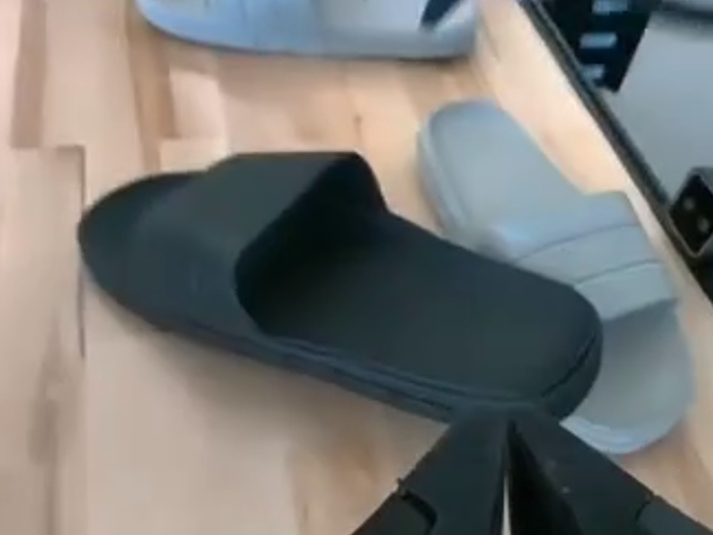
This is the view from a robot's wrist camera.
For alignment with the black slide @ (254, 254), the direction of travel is left.
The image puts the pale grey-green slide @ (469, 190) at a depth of 0.491 meters.
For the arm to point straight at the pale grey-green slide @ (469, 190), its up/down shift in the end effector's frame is 0.036 meters down.
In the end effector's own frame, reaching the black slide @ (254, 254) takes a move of 0.103 meters left, 0.040 meters down and 0.245 meters forward.
